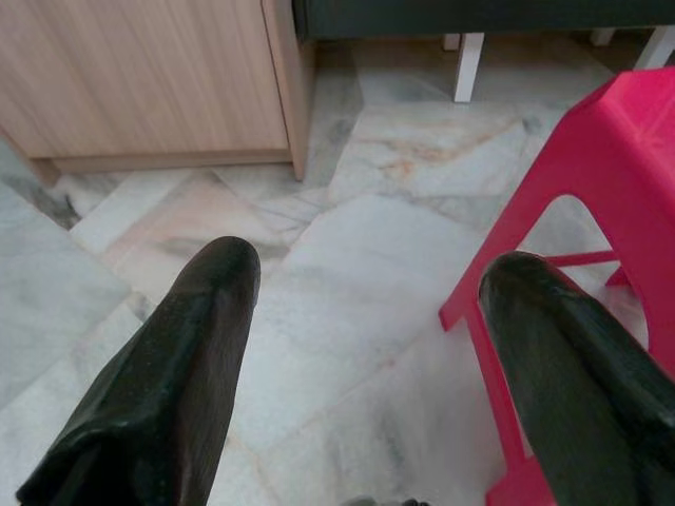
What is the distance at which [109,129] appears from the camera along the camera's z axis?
0.808m

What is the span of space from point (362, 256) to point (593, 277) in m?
0.394

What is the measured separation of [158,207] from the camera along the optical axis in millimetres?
892

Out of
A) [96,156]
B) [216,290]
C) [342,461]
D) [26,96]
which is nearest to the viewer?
[216,290]

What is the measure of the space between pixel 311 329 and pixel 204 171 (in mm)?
464

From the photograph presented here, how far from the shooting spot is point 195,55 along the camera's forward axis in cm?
68.1

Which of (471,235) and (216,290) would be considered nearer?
(216,290)

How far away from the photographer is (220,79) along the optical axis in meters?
0.715

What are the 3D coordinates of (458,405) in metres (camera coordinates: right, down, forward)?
(0.173, 0.222, 0.630)

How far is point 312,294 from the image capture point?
0.753 metres

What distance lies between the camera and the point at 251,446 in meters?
0.613

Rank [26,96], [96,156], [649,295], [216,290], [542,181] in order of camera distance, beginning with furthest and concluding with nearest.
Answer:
[96,156]
[26,96]
[542,181]
[649,295]
[216,290]

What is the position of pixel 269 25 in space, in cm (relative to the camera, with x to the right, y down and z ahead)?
(-10.9, -34.7, 64.2)

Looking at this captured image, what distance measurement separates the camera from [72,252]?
83.8 centimetres

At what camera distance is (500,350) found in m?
0.097

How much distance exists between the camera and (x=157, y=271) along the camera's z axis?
0.798 metres

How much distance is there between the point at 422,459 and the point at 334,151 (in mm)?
652

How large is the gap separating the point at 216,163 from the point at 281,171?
0.138 meters

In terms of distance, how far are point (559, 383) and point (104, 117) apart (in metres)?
0.901

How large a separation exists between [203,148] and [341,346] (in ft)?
1.555

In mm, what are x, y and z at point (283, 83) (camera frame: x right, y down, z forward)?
(-99, -292, 725)

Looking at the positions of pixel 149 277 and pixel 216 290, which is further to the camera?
pixel 149 277

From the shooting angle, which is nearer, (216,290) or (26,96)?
(216,290)
